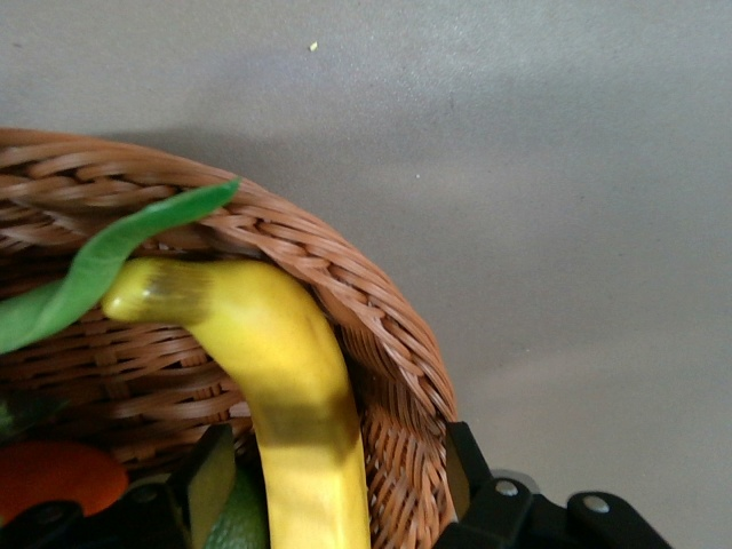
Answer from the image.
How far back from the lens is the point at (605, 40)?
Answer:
about 193 mm
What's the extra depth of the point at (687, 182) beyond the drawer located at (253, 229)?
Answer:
The camera can't see the drawer from here.
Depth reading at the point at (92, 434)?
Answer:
about 187 mm
